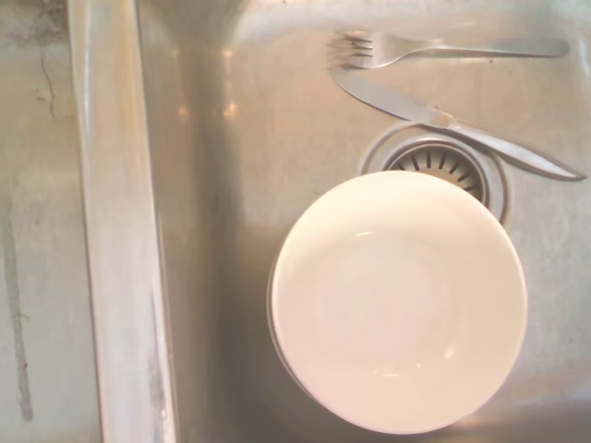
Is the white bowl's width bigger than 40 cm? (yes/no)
No.
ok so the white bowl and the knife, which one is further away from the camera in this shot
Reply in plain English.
Between the white bowl and the knife, the greater distance from the camera belongs to the knife.
